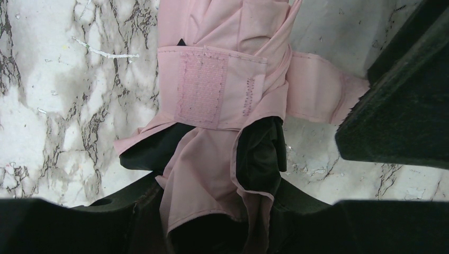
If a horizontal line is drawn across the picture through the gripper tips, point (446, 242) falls below it.
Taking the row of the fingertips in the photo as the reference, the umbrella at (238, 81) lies above it.
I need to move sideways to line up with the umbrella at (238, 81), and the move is 1.1 centimeters to the right.
